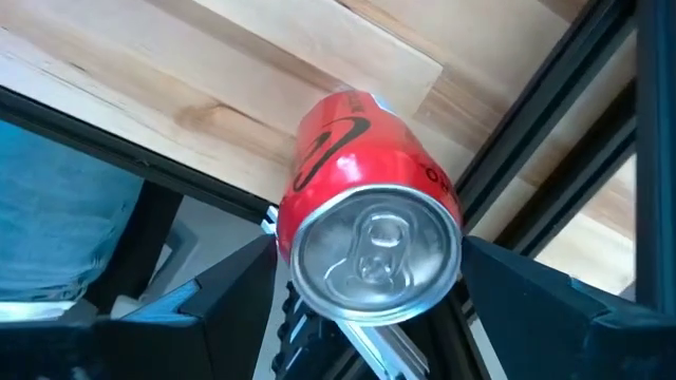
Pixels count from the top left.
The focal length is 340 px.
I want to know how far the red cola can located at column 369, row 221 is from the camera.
Maybe 105 millimetres.
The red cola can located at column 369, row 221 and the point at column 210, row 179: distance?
Best guess: 168 millimetres.
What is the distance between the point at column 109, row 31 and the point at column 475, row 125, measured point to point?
Roughly 226 millimetres in a straight line.
